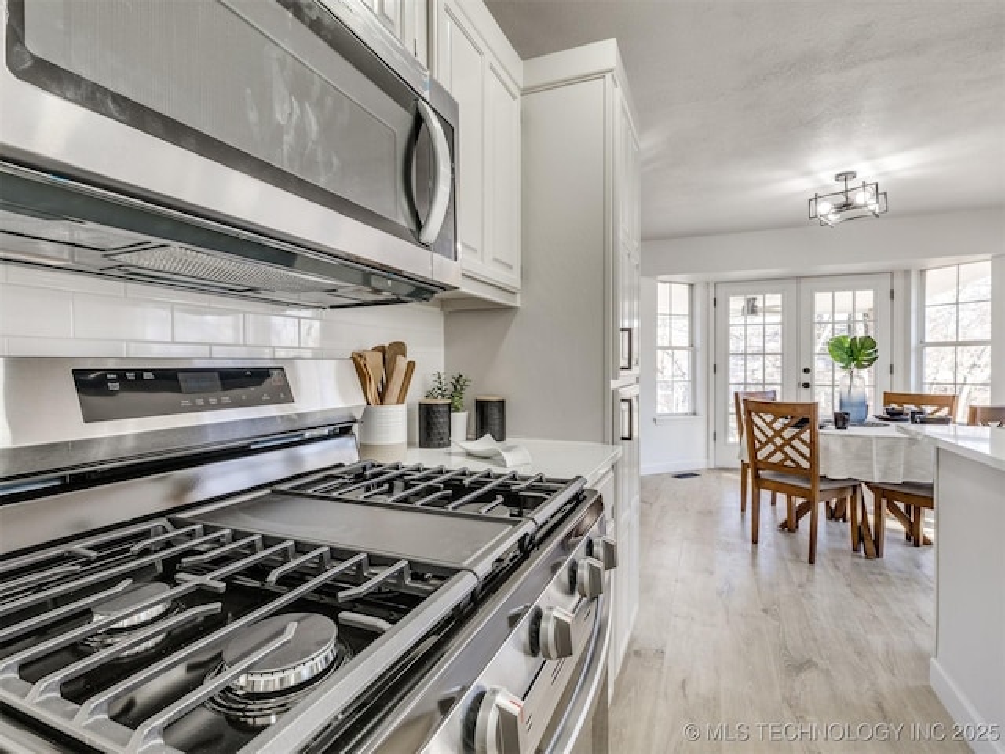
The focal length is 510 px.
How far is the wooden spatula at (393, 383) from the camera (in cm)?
144.5
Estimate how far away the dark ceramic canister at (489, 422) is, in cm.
185.4
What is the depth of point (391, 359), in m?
1.518
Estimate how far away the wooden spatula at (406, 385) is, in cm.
148.0
